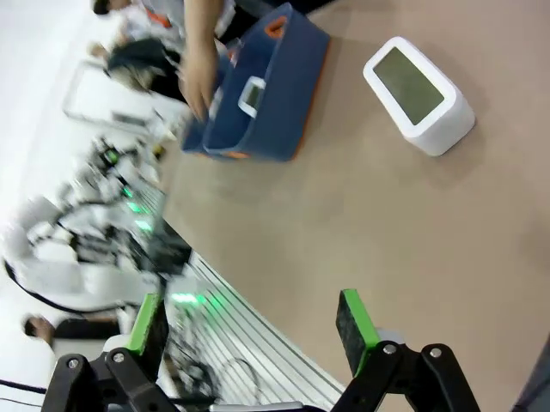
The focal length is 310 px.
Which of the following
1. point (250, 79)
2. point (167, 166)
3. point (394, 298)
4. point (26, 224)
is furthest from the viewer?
point (167, 166)

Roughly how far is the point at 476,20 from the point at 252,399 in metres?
0.86

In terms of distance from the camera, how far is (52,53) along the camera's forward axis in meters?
3.26

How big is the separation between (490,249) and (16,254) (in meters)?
1.11

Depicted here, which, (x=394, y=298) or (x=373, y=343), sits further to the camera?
(x=394, y=298)

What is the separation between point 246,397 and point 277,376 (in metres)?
0.16

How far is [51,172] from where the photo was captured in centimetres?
382.4

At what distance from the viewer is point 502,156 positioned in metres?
0.22

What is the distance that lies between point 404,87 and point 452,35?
11.0cm

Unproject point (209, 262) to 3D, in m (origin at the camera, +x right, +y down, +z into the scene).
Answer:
(-0.149, 0.113, 0.685)

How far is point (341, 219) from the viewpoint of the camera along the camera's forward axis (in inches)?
14.99

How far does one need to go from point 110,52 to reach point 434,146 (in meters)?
2.79

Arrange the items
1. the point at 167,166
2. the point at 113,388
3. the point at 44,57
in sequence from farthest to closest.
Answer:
the point at 44,57
the point at 167,166
the point at 113,388

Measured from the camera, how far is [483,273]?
220 millimetres

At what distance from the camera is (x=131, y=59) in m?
2.28

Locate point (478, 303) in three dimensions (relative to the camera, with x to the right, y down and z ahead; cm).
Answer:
(17.3, 7.8, 21.8)

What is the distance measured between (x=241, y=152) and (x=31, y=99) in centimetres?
475.2

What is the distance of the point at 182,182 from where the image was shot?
1034mm

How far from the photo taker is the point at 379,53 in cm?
31.7

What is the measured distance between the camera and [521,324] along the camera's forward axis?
18.0cm

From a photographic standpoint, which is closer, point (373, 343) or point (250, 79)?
point (373, 343)

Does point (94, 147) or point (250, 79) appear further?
point (94, 147)

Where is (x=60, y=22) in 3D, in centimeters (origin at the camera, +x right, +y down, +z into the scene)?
(-314.9, -277.6, 313.8)
